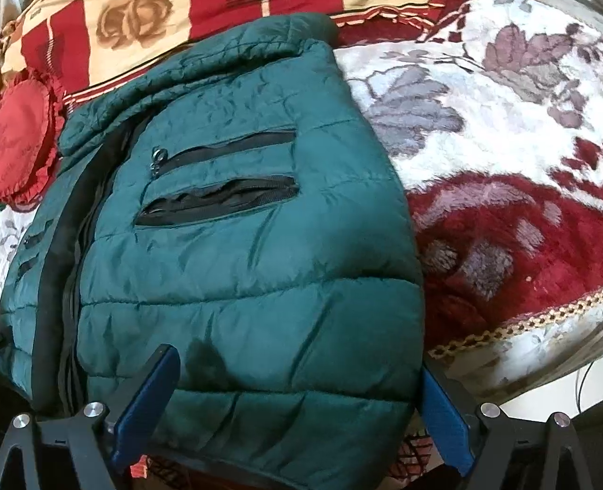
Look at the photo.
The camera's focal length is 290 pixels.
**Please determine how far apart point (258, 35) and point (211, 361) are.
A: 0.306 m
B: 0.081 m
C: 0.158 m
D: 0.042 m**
A

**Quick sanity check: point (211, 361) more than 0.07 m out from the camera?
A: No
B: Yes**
B

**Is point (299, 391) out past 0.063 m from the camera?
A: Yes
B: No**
A

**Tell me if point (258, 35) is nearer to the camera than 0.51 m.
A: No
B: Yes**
B

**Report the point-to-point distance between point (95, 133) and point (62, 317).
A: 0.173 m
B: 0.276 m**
B

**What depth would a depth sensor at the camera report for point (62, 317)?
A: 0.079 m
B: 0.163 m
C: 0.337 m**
B

